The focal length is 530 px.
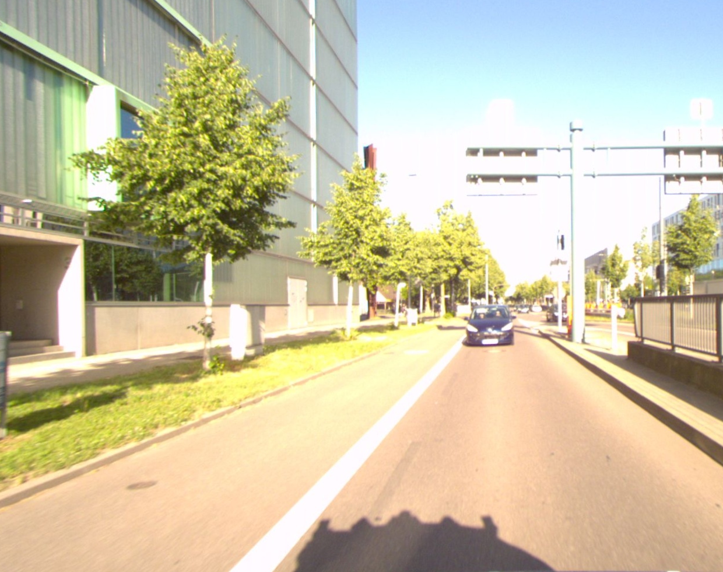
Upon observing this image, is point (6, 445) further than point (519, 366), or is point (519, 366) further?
point (519, 366)

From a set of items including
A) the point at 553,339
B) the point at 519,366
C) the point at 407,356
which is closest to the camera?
the point at 519,366

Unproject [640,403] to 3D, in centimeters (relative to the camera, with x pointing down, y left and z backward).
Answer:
(169, -399, -684)

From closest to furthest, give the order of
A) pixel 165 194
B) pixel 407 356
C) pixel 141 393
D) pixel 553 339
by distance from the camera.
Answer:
pixel 141 393, pixel 165 194, pixel 407 356, pixel 553 339

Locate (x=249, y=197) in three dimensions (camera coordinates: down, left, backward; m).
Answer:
(-1.66, 1.92, -11.00)

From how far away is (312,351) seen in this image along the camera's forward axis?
17754 millimetres

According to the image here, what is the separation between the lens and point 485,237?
4860cm

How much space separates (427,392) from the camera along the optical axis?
993 centimetres

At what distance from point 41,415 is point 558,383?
8379 mm

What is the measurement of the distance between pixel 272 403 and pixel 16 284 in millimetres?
9467

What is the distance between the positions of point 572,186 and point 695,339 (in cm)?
1083

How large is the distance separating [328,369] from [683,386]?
861 centimetres

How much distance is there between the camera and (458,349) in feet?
61.6

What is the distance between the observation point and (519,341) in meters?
20.0

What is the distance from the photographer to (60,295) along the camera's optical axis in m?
15.8

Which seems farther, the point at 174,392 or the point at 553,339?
the point at 553,339

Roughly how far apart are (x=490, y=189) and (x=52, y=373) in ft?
43.2

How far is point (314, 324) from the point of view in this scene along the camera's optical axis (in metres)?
32.3

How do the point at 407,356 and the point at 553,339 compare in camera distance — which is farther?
the point at 553,339

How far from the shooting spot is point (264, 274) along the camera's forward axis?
2628 cm

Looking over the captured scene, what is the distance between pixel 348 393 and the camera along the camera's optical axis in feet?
34.2

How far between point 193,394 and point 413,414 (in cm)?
418

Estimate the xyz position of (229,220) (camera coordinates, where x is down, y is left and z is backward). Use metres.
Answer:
(-1.30, 2.47, -11.93)
